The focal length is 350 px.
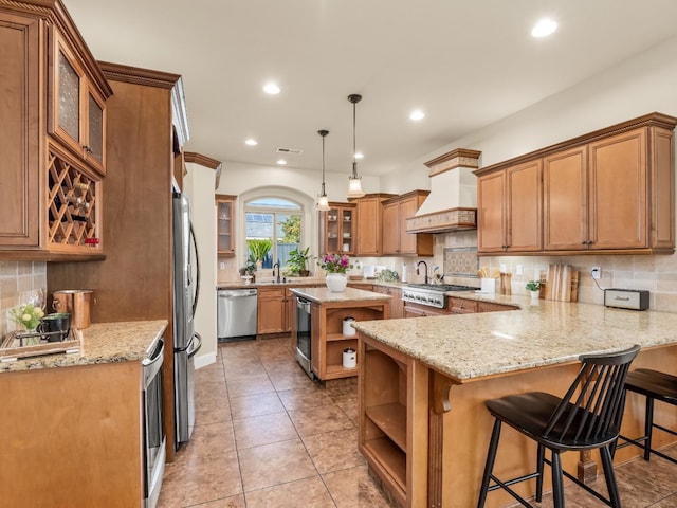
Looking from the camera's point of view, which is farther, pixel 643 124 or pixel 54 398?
pixel 643 124

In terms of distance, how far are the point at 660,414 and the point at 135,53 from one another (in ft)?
15.7

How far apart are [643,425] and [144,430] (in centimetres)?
310

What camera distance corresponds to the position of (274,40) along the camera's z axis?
2.68 metres

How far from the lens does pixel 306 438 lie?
258cm

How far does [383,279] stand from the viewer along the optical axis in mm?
6422

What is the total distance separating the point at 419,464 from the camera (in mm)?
1642

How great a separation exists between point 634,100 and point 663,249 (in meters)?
1.32

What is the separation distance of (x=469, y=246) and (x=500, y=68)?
2328 mm

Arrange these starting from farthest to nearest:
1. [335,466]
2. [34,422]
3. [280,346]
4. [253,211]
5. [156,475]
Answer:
[253,211] → [280,346] → [335,466] → [156,475] → [34,422]

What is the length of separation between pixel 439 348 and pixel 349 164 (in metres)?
5.25

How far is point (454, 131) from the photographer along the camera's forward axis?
184 inches

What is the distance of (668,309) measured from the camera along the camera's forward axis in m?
2.69

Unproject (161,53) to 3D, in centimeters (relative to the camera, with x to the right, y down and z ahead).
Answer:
(-145, -164, 282)

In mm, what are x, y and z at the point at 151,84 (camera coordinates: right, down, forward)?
(-1195, -1086, 2209)

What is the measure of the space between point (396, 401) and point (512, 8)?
2.73 metres

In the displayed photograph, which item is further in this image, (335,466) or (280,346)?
(280,346)

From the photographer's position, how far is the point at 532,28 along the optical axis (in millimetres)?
2525

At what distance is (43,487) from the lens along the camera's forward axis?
4.74 ft

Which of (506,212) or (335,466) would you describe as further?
(506,212)

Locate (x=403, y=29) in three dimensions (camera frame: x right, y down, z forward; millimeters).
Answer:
(481, -1663, 2555)

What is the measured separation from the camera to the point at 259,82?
3318 mm

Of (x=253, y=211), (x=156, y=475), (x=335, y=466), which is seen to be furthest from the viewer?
(x=253, y=211)
